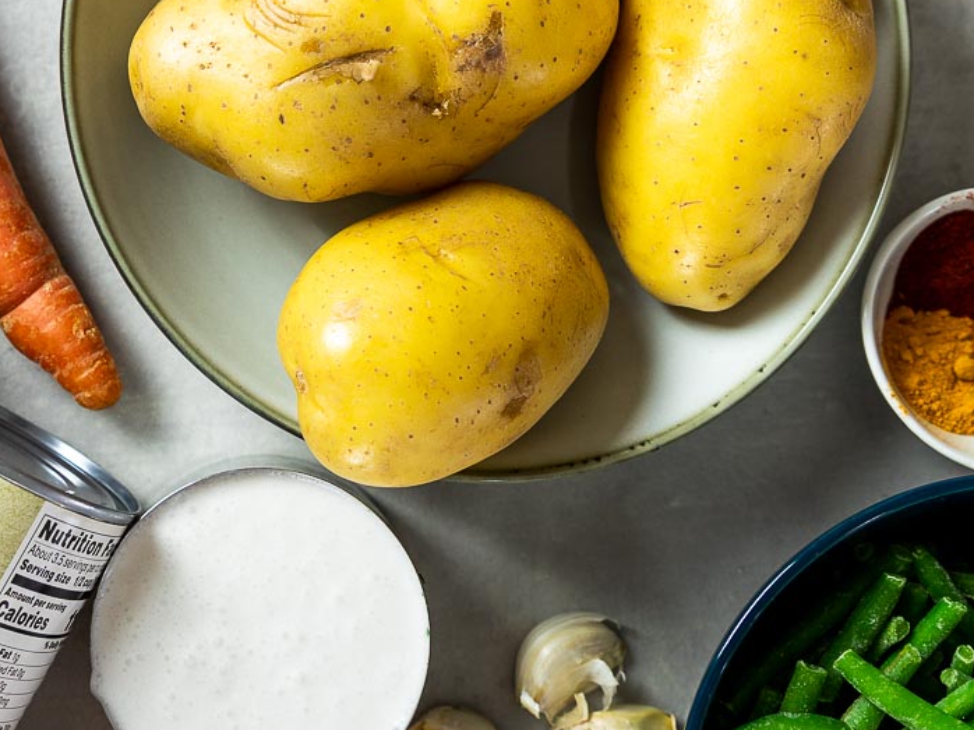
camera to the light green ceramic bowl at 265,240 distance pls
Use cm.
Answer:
approx. 41.9 cm
